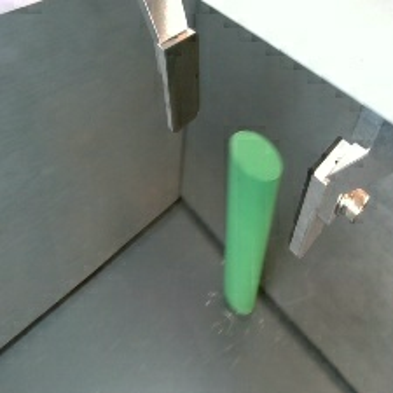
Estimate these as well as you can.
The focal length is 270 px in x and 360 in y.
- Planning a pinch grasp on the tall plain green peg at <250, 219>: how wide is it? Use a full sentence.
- Measured across, the tall plain green peg at <250, 219> comes to 3.7 cm.
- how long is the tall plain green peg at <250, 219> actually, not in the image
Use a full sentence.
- In real life, the tall plain green peg at <250, 219> is about 15.3 cm long.
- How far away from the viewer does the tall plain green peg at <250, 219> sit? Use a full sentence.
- Seen from the camera, the tall plain green peg at <250, 219> lies at a depth of 20.2 cm.
